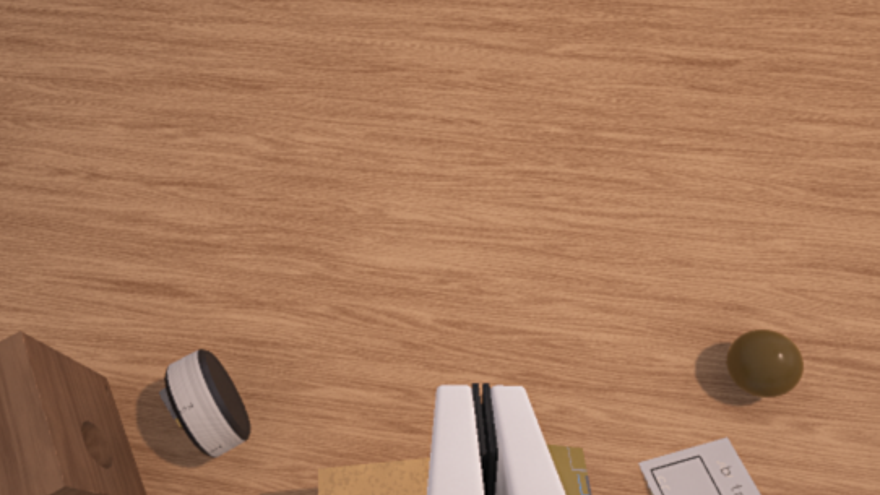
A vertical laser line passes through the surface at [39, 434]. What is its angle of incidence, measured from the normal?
roughly 1 degree
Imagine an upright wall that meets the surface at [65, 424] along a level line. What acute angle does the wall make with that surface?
roughly 0 degrees
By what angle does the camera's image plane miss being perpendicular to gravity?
roughly 28 degrees
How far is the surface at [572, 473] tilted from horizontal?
roughly 46 degrees
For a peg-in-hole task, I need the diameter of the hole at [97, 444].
roughly 4 cm
